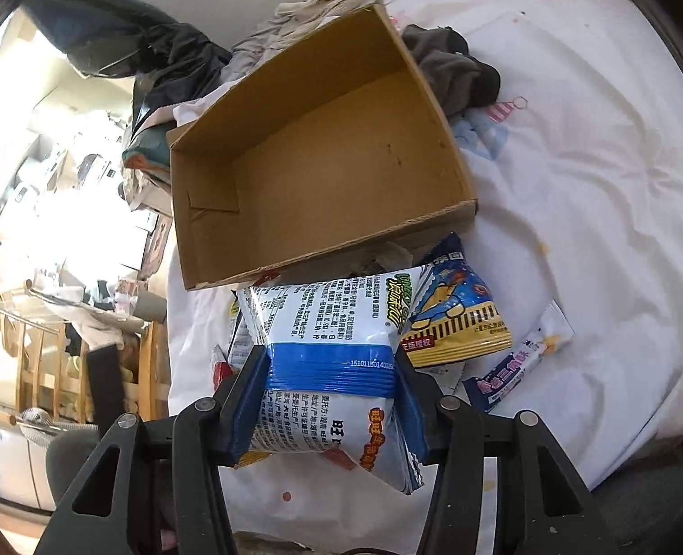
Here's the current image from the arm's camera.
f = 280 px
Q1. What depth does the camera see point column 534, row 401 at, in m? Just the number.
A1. 0.14

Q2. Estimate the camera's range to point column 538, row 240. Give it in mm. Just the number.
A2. 173

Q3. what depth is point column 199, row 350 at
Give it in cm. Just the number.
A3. 37

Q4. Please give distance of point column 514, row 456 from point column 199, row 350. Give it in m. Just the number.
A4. 0.41

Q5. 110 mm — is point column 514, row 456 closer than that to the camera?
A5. yes

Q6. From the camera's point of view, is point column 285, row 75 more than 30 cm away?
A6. no

